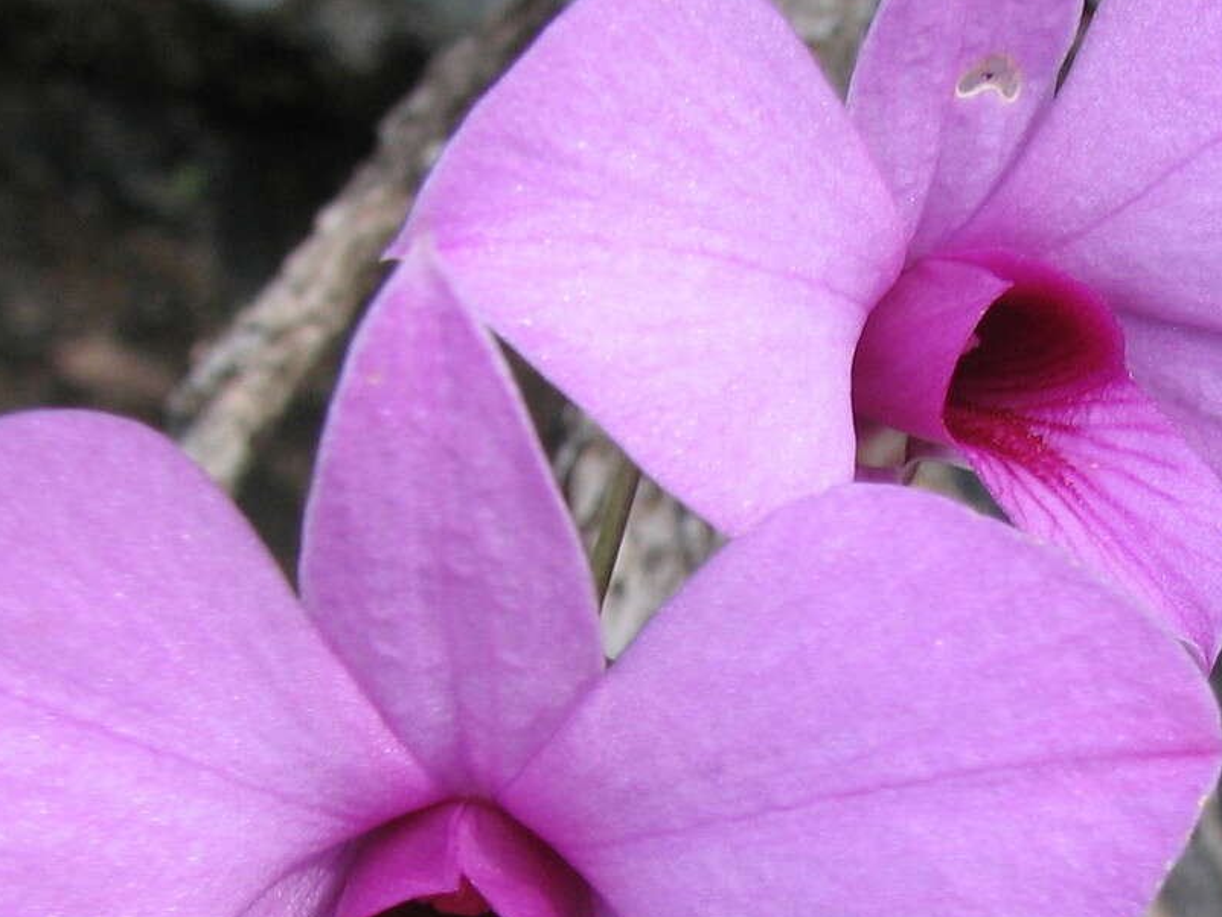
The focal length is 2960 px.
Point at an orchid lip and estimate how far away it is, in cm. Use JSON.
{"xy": [983, 351], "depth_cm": 13.8}
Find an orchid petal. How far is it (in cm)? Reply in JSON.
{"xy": [32, 716], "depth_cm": 11.4}
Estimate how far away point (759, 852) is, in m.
0.117
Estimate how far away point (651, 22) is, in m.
0.116
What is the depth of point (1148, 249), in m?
0.134
